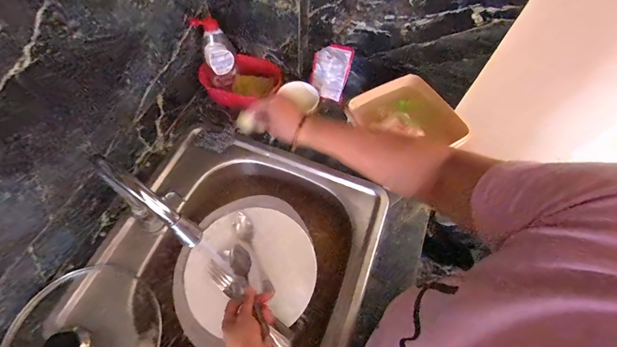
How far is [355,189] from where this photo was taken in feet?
2.112

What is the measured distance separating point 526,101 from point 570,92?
8.3 centimetres

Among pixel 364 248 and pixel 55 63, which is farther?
pixel 364 248

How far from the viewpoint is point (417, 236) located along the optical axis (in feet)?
1.969

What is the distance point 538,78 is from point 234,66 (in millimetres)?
676

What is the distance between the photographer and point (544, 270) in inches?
8.29

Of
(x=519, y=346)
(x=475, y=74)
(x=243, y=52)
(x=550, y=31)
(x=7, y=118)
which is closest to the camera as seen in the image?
(x=519, y=346)

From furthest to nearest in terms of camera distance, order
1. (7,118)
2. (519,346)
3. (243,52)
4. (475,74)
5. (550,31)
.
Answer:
(243,52)
(475,74)
(550,31)
(7,118)
(519,346)

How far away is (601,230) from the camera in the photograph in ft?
0.867

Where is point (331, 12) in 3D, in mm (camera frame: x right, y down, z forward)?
(48, -333, 629)

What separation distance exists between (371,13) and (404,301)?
1.736 ft

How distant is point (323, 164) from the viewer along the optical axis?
2.154 feet

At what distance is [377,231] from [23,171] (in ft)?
1.895

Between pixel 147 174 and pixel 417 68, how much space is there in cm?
62.8

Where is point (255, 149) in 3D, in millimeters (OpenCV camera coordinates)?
(-117, -52, 674)

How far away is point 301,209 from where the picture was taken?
652mm

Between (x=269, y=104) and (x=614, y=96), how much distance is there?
68.3 centimetres

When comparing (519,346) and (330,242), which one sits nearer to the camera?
(519,346)

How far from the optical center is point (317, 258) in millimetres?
611

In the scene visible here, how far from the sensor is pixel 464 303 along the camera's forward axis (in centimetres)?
25.5

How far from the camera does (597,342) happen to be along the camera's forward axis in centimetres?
17.2

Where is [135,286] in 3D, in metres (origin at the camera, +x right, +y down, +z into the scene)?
(-0.296, 0.193, 0.525)

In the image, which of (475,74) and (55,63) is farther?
(475,74)
